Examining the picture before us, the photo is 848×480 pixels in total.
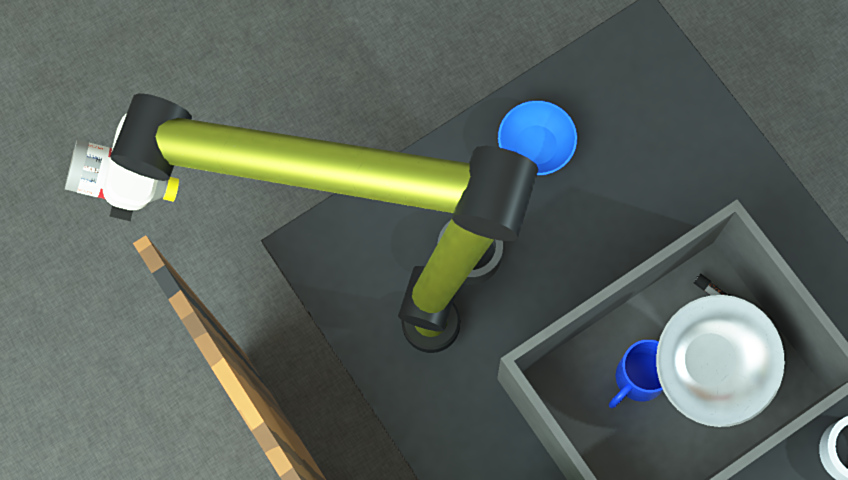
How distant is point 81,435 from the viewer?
2607 mm

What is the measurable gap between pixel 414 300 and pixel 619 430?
1.279 feet

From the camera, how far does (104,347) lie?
2.65 m

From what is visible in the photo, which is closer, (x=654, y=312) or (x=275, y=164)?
(x=275, y=164)

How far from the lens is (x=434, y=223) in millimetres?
2059

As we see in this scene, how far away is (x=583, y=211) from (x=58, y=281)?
1164 mm

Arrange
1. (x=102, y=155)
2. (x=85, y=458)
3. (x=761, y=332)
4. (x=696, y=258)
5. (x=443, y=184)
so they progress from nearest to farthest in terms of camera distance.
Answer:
1. (x=443, y=184)
2. (x=102, y=155)
3. (x=761, y=332)
4. (x=696, y=258)
5. (x=85, y=458)

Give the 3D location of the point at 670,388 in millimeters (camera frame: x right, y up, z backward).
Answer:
(342, -206, -1876)

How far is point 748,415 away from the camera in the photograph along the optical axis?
1867 millimetres

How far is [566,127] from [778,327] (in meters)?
0.44

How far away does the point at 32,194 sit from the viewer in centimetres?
273.8

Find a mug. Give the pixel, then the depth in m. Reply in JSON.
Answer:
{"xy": [638, 373], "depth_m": 1.984}

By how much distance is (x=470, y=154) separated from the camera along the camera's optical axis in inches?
82.16

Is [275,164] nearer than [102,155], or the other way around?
[275,164]

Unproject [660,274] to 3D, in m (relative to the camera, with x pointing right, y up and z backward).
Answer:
(0.347, -0.051, -1.982)

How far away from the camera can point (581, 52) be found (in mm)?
2127

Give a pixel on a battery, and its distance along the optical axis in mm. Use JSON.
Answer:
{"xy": [709, 286], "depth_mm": 2001}

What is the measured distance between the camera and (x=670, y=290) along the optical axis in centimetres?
202.0

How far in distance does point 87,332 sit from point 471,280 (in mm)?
990
